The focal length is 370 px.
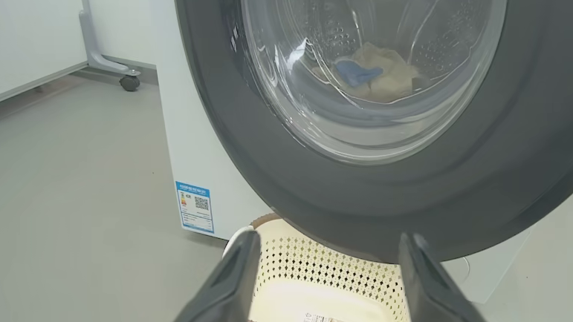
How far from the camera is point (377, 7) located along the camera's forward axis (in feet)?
1.453

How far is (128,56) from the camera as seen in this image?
4.304 feet

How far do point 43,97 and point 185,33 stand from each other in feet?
3.277

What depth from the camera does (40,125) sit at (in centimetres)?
106.9

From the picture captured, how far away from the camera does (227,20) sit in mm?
449

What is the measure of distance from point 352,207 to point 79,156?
0.814 meters

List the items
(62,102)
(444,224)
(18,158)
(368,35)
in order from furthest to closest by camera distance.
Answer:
(62,102)
(18,158)
(368,35)
(444,224)

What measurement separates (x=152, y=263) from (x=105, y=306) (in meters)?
0.101

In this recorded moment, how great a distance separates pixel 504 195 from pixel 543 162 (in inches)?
1.42

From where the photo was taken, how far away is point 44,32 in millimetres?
1099

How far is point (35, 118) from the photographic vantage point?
109.7 centimetres

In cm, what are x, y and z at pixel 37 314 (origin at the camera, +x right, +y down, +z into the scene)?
(-37.5, 23.4, 56.4)

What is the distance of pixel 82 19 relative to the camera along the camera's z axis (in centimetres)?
121.0

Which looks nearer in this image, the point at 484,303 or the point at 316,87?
the point at 316,87

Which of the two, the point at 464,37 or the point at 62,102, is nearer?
the point at 464,37

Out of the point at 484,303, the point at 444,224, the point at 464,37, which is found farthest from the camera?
the point at 484,303

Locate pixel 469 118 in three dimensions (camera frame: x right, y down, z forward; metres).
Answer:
(0.133, -0.031, 0.253)

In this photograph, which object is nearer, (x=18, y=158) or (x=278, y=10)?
(x=278, y=10)

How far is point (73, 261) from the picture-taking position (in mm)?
656

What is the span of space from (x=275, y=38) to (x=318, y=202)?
0.221 meters

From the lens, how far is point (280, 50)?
481mm

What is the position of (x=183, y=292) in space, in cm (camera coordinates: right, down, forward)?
(-16.8, 21.9, 60.3)

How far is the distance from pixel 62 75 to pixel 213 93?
98.6 cm
